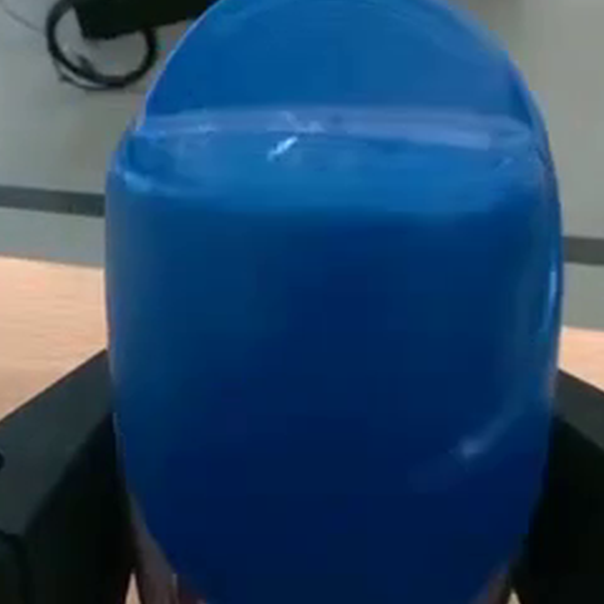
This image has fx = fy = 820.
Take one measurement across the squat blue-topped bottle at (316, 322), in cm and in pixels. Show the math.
Actual size: about 4.1 cm
Endpoints: (109, 322), (559, 322)
Size in the image = 559 - 109 = 450 px
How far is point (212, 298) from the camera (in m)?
0.068
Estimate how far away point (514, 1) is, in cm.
224.9
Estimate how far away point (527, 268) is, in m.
0.069
